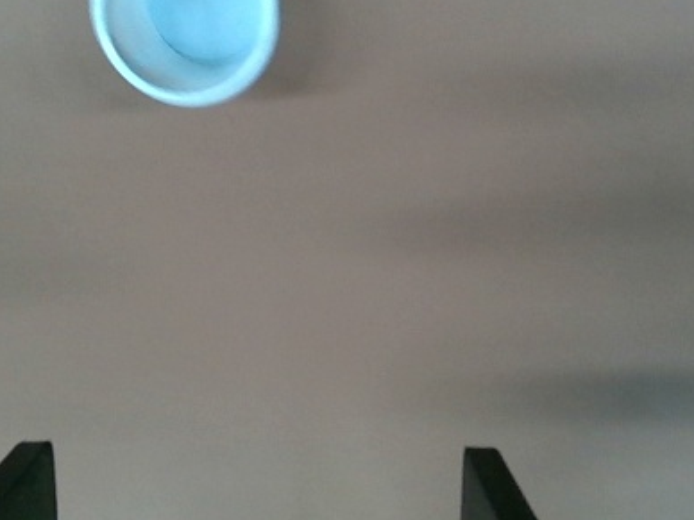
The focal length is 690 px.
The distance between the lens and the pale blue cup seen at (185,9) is 0.41 m.
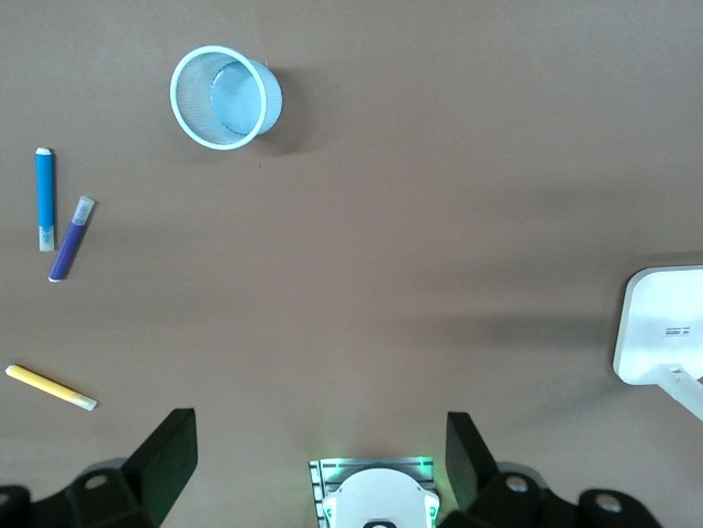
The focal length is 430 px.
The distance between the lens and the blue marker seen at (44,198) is 0.52 m.
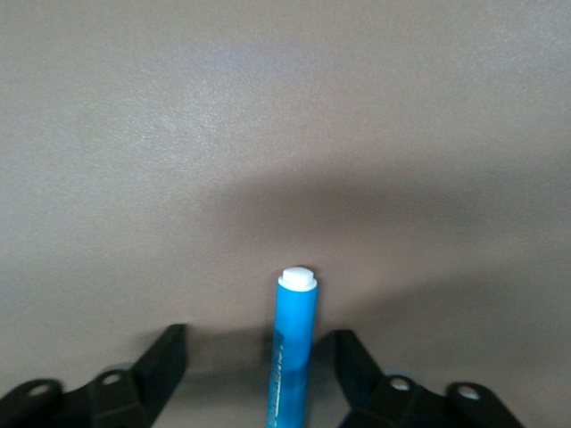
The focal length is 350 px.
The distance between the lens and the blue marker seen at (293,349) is 0.14 m.
